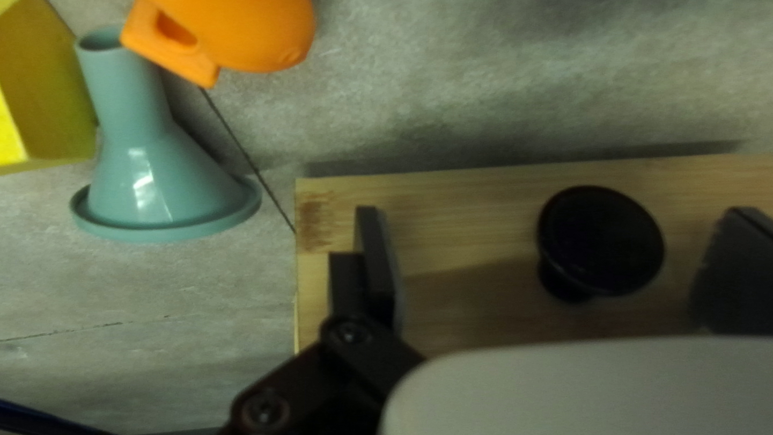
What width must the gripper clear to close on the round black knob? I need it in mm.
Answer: 34 millimetres
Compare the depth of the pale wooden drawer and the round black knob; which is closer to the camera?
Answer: the round black knob
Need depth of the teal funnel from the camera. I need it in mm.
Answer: 144 millimetres
